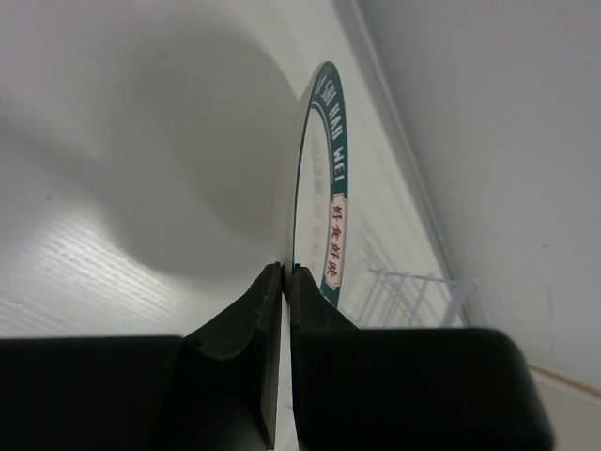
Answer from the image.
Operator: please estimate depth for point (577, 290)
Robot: Roughly 598 millimeters
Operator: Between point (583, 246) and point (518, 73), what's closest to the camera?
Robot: Point (518, 73)
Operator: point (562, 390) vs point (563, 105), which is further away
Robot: Point (562, 390)
